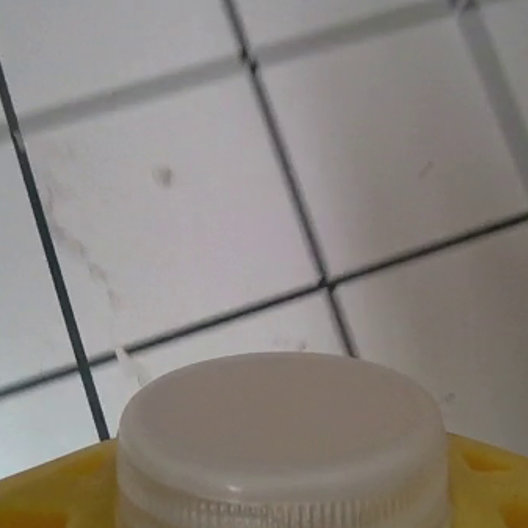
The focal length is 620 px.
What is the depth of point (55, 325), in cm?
23.8
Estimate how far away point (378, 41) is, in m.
0.266
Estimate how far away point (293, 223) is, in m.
0.251
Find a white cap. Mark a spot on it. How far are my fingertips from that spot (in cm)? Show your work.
Where the fingertips would meet: at (281, 471), depth ≈ 9.3 cm
White cap: at (284, 478), depth ≈ 6.8 cm
Forward = object depth − fingertip depth = 6.8 − 9.3 = -2.5 cm
Right of the fingertips ≈ 0.0 cm
Down from the fingertips ≈ -0.8 cm
Distance = √(forward² + right² + down²) = √((-2.5)² + 0.0² + (-0.8)²) = 2.6 cm
